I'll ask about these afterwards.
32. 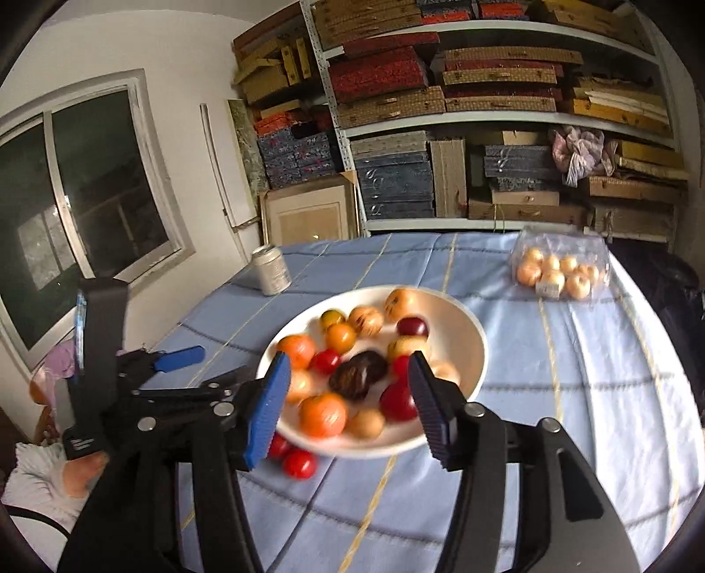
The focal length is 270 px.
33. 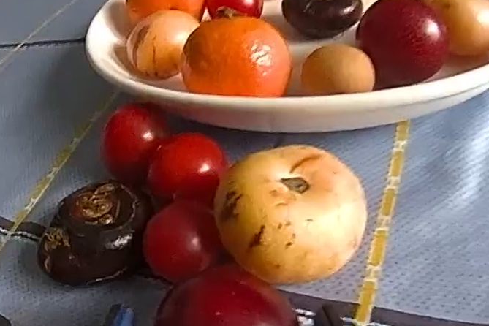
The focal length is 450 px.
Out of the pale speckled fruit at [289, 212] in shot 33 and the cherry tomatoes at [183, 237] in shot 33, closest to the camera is the pale speckled fruit.
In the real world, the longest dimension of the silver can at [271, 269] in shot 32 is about ten centimetres.
